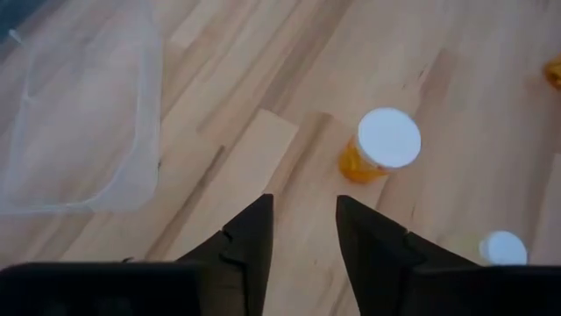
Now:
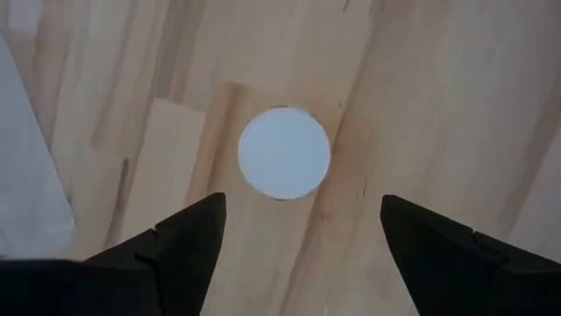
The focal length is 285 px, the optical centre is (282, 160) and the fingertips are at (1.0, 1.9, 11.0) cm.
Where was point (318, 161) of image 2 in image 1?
[413, 147]
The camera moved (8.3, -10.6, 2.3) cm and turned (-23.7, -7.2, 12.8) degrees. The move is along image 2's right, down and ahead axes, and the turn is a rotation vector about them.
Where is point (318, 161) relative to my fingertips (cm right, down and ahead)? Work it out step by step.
Match in image 1: (413, 147)
Lens distortion: small
With the camera's turn undone = (413, 147) rotated by (23.7, 7.2, -12.8) degrees = (460, -29)
Disparity in y = -29 - 161 = -190 px
Pixels from centre = -29 - 160 = -189 px
Depth = (focal length × move down - pixels from centre × move ahead) / disparity = (285 × (-10.6) - (-189) × 2.3) / (-190) = (-3021 - (-434.7)) / (-190) = -2586.3 / (-190) = 13.6 cm
Right of the camera = (x - centre x) × depth / focal length = (318 - 282) × 13.6 / 285 = 1.7 cm
Down from the camera = (y - centre y) × depth / focal length = (161 - 160) × 13.6 / 285 = 0.0 cm
From the fingertips = (right, down, depth) - fingertips = (1.7, 0.0, 13.6) - (1.0, 1.9, 11.0) = (0.7, -1.9, 2.6) cm
If I closed now, would that point be between the fingertips? no
